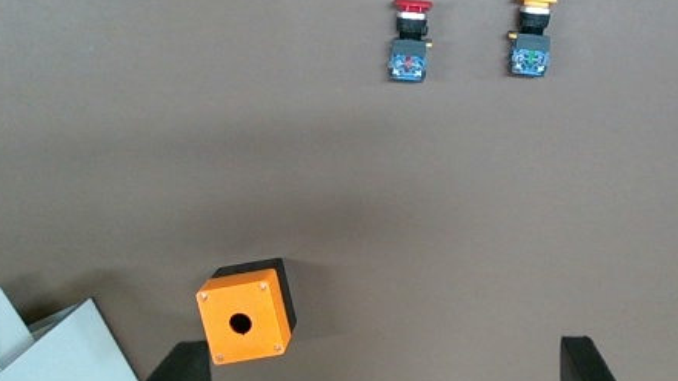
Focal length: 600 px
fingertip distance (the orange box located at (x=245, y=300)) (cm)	45
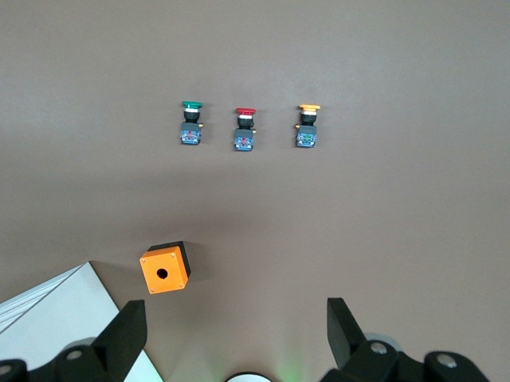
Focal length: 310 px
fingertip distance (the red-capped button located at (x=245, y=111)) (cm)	45
